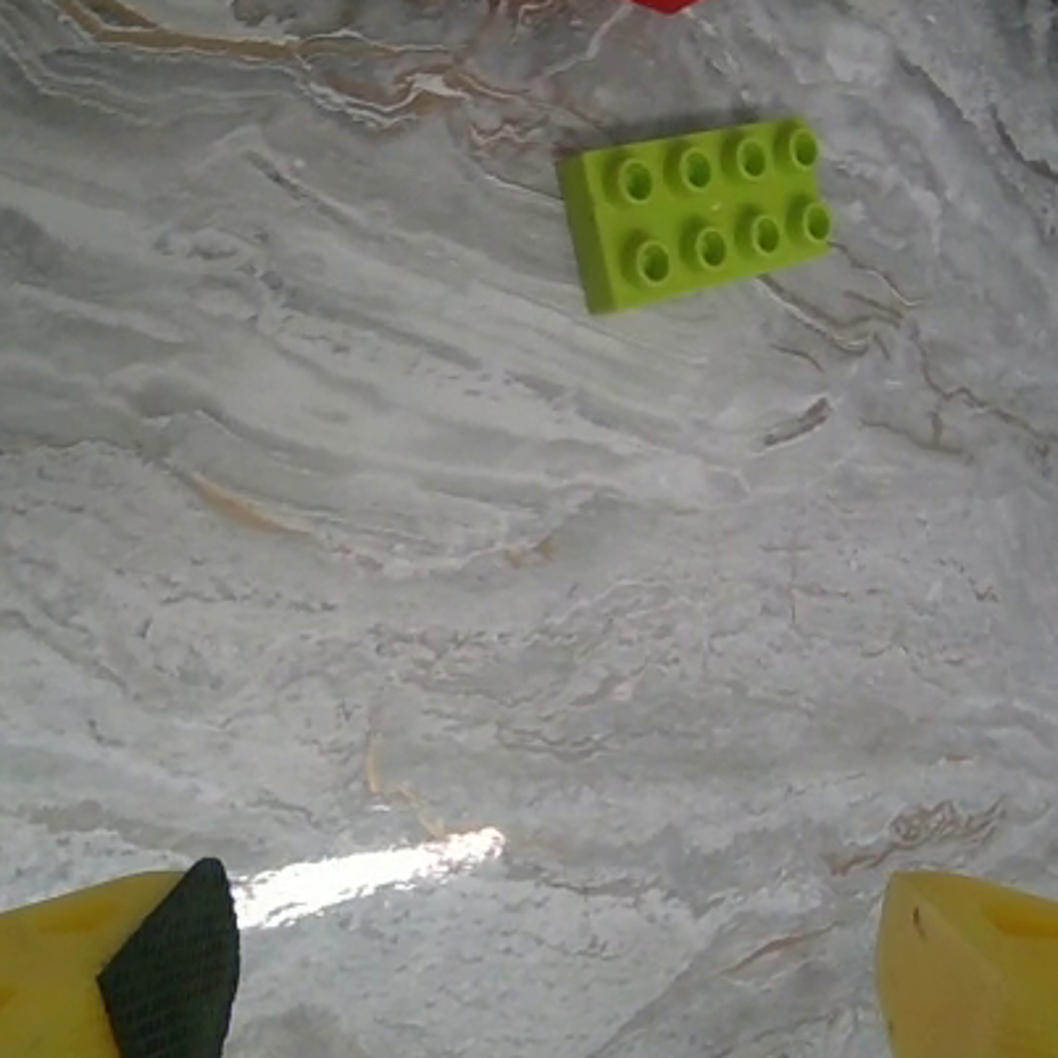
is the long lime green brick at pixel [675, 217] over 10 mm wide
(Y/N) Y
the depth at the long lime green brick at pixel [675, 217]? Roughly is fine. 21 cm
